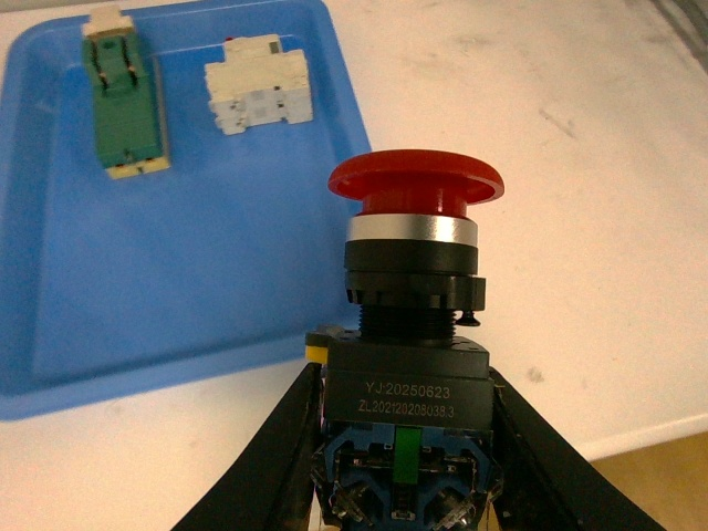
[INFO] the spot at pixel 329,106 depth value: 13.5 inches
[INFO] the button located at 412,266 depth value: 3.3 inches
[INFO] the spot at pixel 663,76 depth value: 15.5 inches
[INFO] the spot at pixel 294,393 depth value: 3.3 inches
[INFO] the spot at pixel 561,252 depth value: 12.5 inches
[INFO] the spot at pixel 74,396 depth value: 9.3 inches
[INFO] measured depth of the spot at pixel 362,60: 15.4 inches
